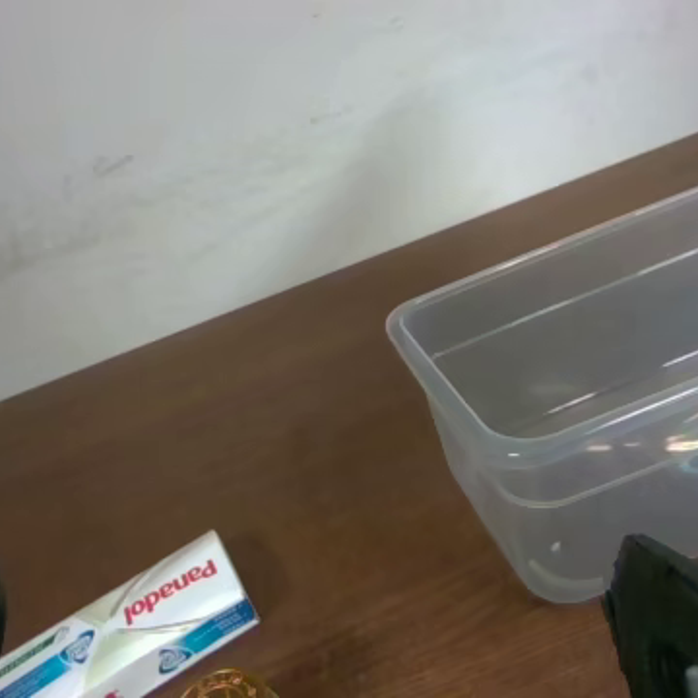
(1) is the gripper right of the container at (x=669, y=437)
Solution: No.
(2) How far in the gripper's pointing direction does the container at (x=669, y=437) lie beyond the fingertips?
Solution: The container at (x=669, y=437) lies ahead of the gripper tips, along the gripper axis, by 0.112 m.
